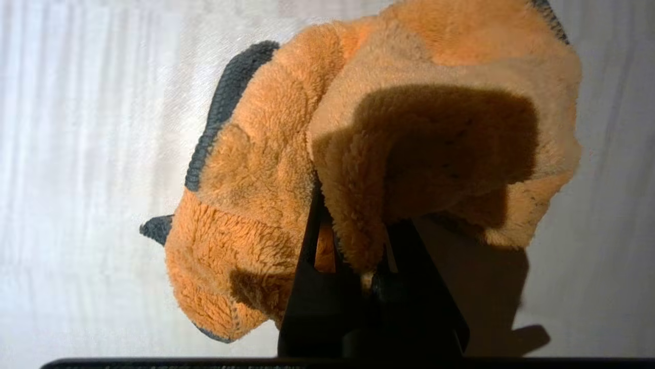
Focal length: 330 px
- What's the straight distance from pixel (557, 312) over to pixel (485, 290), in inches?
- 1.6 in
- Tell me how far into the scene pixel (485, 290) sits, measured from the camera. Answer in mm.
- 160 mm
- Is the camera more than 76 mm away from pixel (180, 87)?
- Yep
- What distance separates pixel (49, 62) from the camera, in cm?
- 16.2 cm
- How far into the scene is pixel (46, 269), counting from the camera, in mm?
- 173 mm
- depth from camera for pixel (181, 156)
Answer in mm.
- 164 mm
